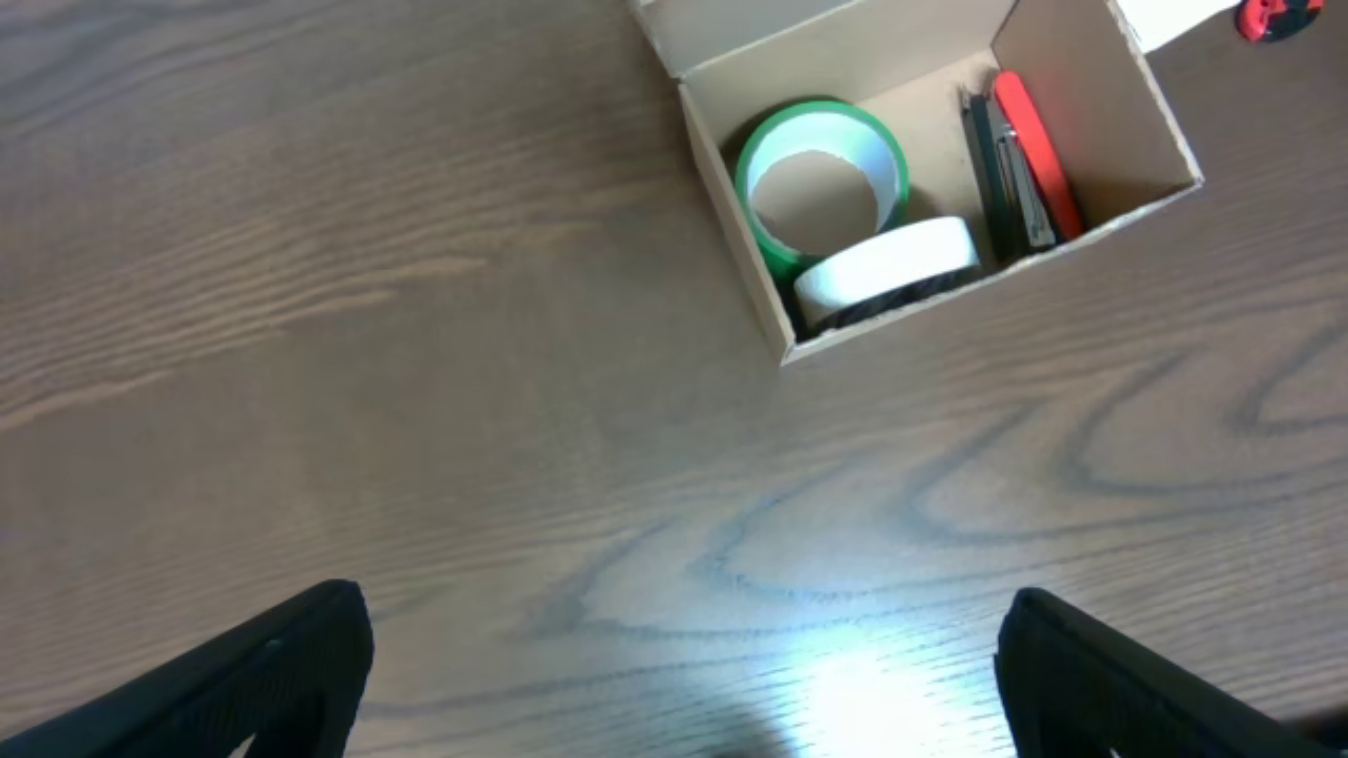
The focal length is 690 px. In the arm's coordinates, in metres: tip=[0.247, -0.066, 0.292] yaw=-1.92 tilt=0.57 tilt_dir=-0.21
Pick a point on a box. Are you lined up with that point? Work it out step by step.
Box: pixel (891, 55)
Where the gripper would land: (722, 494)
Error right in the picture ~ 0.092 m
Error up in the picture ~ 0.239 m
Picture right, in the arm's axes = (cos(yaw), sin(yaw)) = (cos(-1.92), sin(-1.92)) = (-0.342, -0.940)
Picture up, in the arm's axes = (-sin(yaw), cos(yaw)) = (0.940, -0.342)
Move = error right * picture right + error up * picture up = 0.092 * (-0.342, -0.940) + 0.239 * (0.940, -0.342) = (0.193, -0.168) m
Target = tip + move = (0.247, -0.066) + (0.193, -0.168) = (0.440, -0.234) m
Distance to move = sqrt(0.193**2 + (-0.168)**2) = 0.256 m
Lined up (within 0.02 m)? 0.256 >= 0.02, so no
